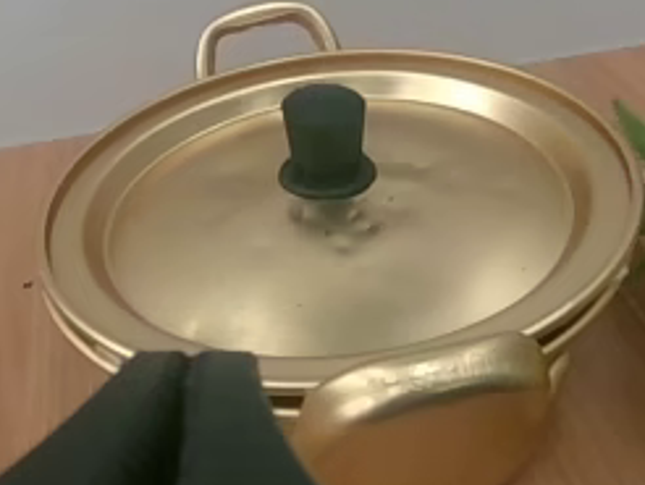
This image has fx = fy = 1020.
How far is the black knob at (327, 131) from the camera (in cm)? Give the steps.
Real size ≈ 3.1 cm
Opposite edges: (327, 85), (327, 197)
Apparent size = 197 - 85 = 112 px
Depth = focal length * real size / apparent size = 1020 * 3.1 / 112 = 28.2 cm
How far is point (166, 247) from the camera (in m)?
0.283
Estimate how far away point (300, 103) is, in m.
0.280
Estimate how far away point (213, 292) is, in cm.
26.0
